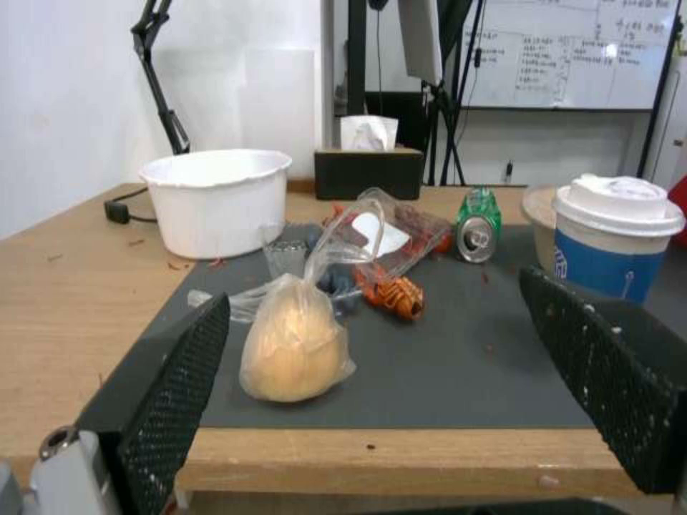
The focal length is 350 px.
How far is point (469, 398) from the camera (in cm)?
29.2
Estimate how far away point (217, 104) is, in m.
0.808
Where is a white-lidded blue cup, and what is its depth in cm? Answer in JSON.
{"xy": [616, 235], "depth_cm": 26.4}
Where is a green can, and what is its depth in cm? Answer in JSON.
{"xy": [479, 224], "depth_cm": 49.0}
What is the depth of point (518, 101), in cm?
243.1
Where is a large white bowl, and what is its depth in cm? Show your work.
Location: (214, 196)
Endpoints: (154, 210), (285, 197)
Size in pixels = √((285 - 154)² + (210 - 197)²) = 132 px
Real size ≈ 18.5 cm
Distance from the camera = focal length · real size / size in pixels = 350 · 18.5 / 132 = 49.1 cm
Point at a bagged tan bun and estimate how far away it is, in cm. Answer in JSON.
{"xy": [293, 350], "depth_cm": 26.5}
